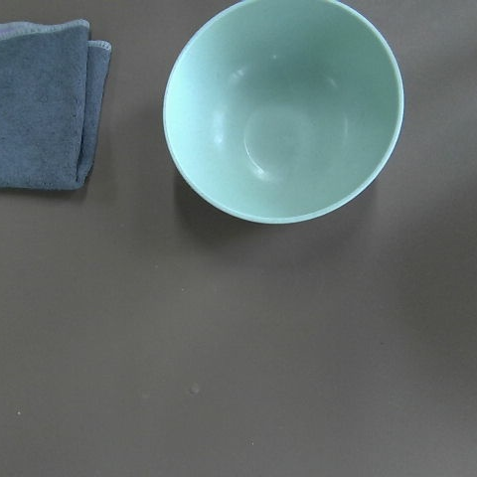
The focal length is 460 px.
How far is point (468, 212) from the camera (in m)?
0.289
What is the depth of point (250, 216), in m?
0.256
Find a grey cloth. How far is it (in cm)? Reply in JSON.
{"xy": [25, 81], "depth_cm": 34.4}
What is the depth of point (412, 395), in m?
0.284
